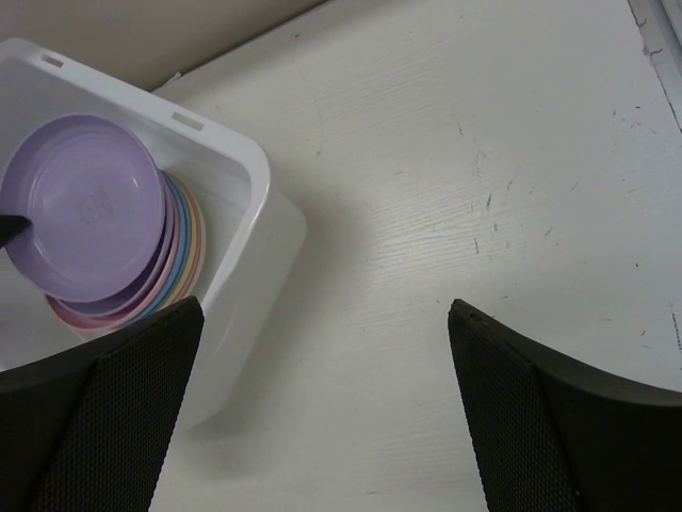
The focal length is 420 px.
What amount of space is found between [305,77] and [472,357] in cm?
45.1

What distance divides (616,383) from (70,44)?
2.058 feet

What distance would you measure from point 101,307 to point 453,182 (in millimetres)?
397

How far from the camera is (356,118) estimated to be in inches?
18.17

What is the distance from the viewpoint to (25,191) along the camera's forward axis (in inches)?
18.27

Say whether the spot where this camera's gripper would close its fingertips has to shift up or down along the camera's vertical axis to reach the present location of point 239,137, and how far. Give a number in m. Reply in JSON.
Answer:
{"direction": "up", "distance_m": 0.118}

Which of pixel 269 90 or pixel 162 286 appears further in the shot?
pixel 269 90

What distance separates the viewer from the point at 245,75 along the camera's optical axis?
0.52m

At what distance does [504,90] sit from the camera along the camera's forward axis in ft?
1.34

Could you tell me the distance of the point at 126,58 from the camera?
532 mm

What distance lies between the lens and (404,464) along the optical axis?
399mm

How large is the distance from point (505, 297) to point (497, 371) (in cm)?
30.5

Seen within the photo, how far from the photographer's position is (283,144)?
1.609ft

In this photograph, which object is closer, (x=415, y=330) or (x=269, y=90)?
(x=415, y=330)

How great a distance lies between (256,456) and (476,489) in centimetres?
23.2

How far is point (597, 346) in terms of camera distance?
1.167ft

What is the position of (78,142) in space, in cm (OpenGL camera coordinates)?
(-28.8, 13.1, -45.2)

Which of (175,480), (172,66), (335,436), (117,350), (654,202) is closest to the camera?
(117,350)

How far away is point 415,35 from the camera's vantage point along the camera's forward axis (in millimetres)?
449

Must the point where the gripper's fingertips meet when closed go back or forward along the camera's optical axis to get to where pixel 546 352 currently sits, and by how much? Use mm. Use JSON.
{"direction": "back", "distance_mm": 54}

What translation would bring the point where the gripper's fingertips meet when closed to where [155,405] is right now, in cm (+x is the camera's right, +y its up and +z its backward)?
(-4.4, -2.2, 3.7)

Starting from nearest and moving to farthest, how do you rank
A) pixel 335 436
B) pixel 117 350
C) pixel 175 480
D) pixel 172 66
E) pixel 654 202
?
pixel 117 350 → pixel 654 202 → pixel 335 436 → pixel 175 480 → pixel 172 66

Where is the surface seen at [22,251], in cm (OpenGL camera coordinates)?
(-35.5, 1.2, -45.9)

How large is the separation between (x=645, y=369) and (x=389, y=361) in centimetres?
21.7

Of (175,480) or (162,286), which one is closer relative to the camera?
(162,286)

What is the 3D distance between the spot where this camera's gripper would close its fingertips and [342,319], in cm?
29.3

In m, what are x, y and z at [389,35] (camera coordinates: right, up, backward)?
(0.053, 0.251, -0.459)
